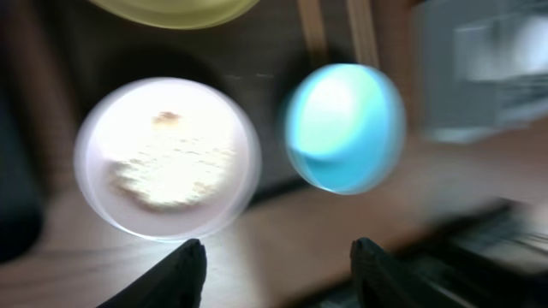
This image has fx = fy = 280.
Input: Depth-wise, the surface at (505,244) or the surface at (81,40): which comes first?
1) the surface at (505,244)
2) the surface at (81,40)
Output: 2) the surface at (81,40)
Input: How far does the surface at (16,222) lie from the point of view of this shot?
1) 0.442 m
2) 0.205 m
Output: 2) 0.205 m
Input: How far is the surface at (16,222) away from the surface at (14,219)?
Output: 0.003 m
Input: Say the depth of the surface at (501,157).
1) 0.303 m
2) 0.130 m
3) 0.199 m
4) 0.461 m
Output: 4) 0.461 m
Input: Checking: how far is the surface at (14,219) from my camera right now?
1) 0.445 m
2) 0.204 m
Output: 2) 0.204 m
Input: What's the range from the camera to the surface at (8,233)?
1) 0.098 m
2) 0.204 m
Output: 2) 0.204 m
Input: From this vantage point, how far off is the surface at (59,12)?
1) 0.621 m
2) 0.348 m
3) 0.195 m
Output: 3) 0.195 m
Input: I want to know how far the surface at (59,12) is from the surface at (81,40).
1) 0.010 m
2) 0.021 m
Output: 2) 0.021 m
